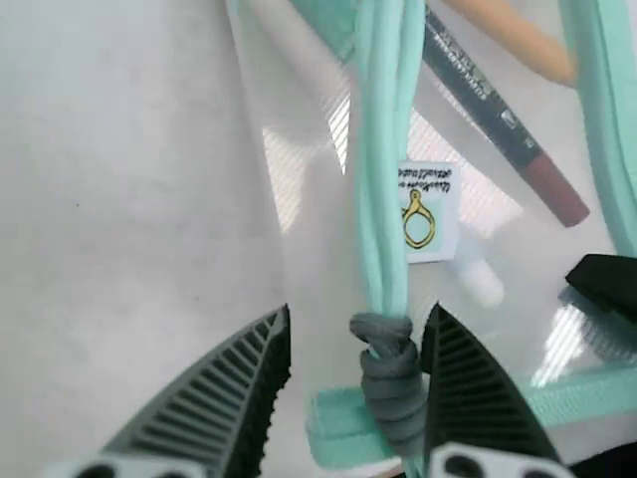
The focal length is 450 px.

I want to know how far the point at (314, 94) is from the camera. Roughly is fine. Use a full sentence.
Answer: Measured from the camera, the point at (314, 94) is 185 millimeters away.
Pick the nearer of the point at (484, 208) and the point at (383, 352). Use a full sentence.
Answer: Of the two, the point at (484, 208) and the point at (383, 352), the one nearest the camera is the point at (383, 352).
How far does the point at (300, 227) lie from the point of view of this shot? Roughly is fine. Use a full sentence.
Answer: The point at (300, 227) lies at roughly 211 millimeters from the camera.
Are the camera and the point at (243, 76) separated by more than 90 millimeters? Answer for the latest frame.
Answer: yes
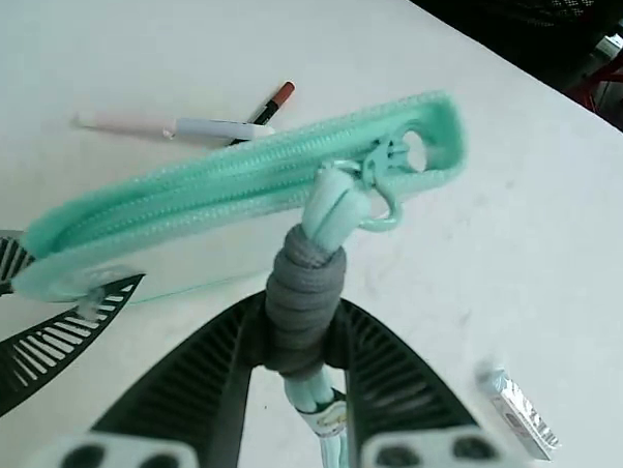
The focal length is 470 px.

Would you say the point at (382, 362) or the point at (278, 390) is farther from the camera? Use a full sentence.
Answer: Between the point at (382, 362) and the point at (278, 390), the greater distance from the camera belongs to the point at (278, 390).
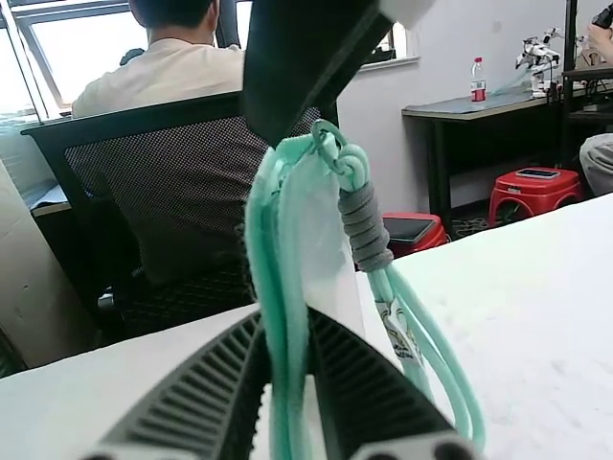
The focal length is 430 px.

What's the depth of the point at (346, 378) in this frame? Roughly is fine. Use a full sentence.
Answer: The camera is separated from the point at (346, 378) by 103 millimeters.
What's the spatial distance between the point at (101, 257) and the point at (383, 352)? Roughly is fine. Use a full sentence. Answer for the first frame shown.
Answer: The direct distance between the point at (101, 257) and the point at (383, 352) works out to 154 millimeters.
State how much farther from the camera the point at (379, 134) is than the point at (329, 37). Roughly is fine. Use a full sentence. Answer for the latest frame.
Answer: Compared with the point at (329, 37), the point at (379, 134) is farther from the lens by 2327 millimeters.
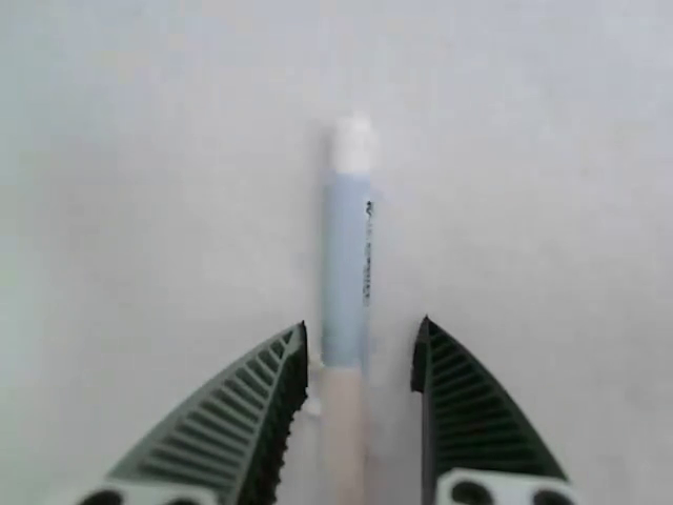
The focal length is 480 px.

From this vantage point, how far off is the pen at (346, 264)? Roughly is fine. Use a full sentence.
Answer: In camera coordinates, the pen at (346, 264) has a depth of 145 millimeters.
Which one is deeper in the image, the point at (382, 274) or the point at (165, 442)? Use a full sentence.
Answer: Of the point at (165, 442) and the point at (382, 274), the camera is farther from the point at (382, 274).
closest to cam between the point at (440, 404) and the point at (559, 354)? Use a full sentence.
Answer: Checking the point at (440, 404) against the point at (559, 354), the one with less depth is the point at (440, 404).
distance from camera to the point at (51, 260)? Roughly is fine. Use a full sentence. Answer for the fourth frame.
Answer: The camera depth at the point at (51, 260) is 169 millimeters.
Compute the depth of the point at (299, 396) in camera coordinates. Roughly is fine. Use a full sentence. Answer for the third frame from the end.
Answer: The range from the camera to the point at (299, 396) is 140 millimeters.
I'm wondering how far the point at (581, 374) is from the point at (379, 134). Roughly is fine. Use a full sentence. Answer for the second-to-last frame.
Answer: Taking depth into account, the point at (379, 134) and the point at (581, 374) are 2180 millimeters apart.
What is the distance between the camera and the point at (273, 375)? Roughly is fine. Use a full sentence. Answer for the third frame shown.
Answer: The camera depth at the point at (273, 375) is 123 millimeters.
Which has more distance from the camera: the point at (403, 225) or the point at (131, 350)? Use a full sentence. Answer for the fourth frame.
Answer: Between the point at (131, 350) and the point at (403, 225), the more distant from the lens is the point at (131, 350).
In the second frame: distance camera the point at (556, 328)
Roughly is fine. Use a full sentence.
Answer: The estimated depth of the point at (556, 328) from the camera is 359 millimeters.
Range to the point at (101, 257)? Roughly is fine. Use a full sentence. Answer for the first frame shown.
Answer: The point at (101, 257) has a depth from the camera of 220 millimeters.
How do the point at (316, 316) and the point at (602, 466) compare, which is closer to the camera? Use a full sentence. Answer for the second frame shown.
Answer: Checking the point at (316, 316) against the point at (602, 466), the one with less depth is the point at (316, 316).
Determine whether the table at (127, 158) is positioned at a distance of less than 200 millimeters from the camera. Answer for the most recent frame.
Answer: yes
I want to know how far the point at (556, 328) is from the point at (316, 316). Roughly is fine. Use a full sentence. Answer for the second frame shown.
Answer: The 3D distance between the point at (556, 328) and the point at (316, 316) comes to 307 millimeters.
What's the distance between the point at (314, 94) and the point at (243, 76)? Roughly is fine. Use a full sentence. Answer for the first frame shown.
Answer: Measured point to point, the point at (314, 94) and the point at (243, 76) are 29 millimeters apart.
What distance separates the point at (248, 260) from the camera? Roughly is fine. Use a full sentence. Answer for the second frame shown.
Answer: The range from the camera to the point at (248, 260) is 330 millimeters.
